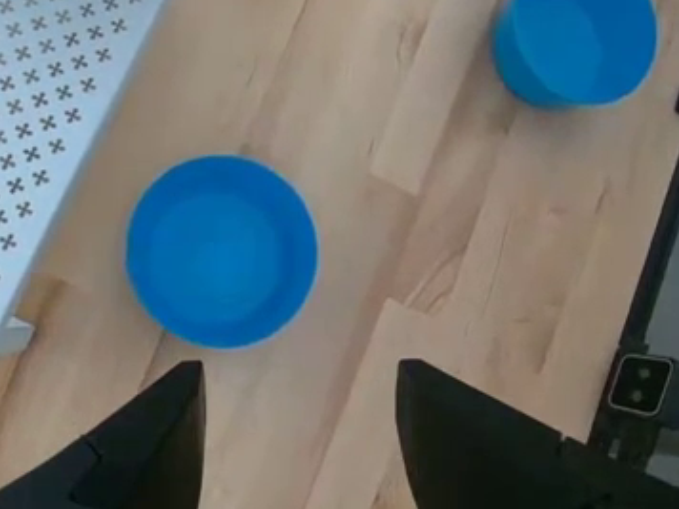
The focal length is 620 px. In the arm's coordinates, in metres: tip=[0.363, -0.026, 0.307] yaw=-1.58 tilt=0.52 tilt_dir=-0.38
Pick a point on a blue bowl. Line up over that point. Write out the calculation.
Blue bowl: at (220, 244)
Going straight down, the gripper lands at: (170, 374)
Error right in the picture ≈ 0.031 m
Error up in the picture ≈ 0.088 m
Picture right, in the arm's axes = (cos(yaw), sin(yaw)) = (cos(-1.58), sin(-1.58)) = (-0.009, -1.000)
Picture up, in the arm's axes = (-sin(yaw), cos(yaw)) = (1.000, -0.009)
Move = error right × picture right + error up × picture up = 0.031 × (-0.009, -1.000) + 0.088 × (1.000, -0.009) = (0.088, -0.032) m
Goal = tip + move = (0.363, -0.026) + (0.088, -0.032) = (0.451, -0.058) m
Distance to move = √(0.088² + (-0.032)²) = 0.094 m
Lined up before moving (within 0.02 m)? 0.094 ≥ 0.02, so no
